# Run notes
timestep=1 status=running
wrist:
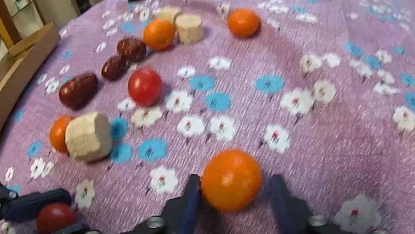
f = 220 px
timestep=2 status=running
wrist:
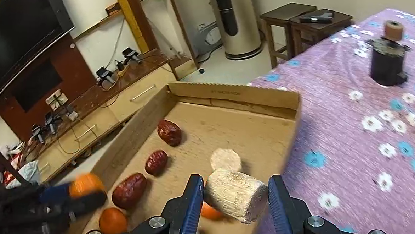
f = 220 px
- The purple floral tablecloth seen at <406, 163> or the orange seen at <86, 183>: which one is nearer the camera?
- the orange
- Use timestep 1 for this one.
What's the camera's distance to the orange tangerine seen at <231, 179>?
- 10.6 cm
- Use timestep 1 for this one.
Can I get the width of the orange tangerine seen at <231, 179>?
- 3.2 cm
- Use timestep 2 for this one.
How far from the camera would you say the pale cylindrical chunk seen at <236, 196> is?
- 11.1 cm
